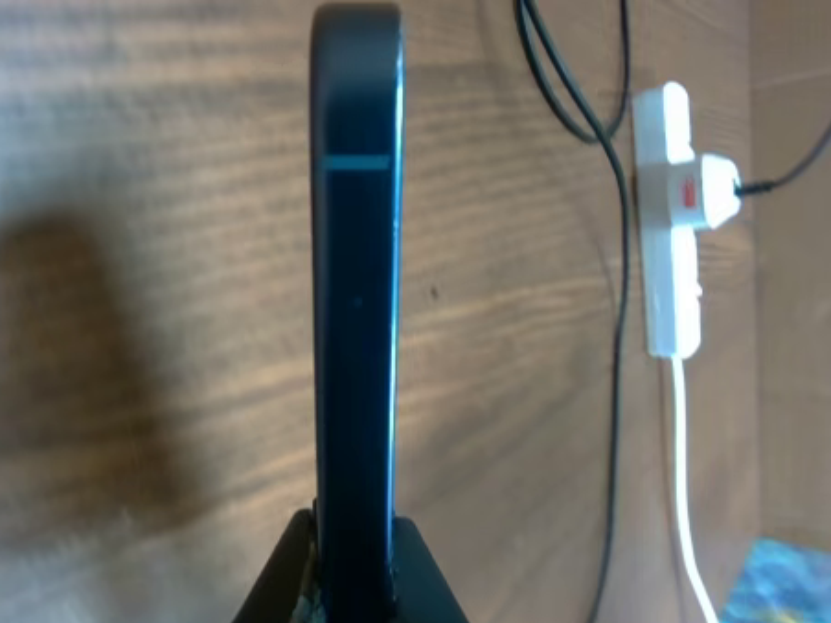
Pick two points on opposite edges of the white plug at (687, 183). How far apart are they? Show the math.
Physical size ≈ 20.6 cm
Edge pixels: (682, 86), (698, 348)
Apparent size = √((698 − 682)² + (348 − 86)²) = 262 px
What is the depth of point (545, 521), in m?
0.358
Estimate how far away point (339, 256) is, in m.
0.064
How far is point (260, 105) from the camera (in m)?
0.203
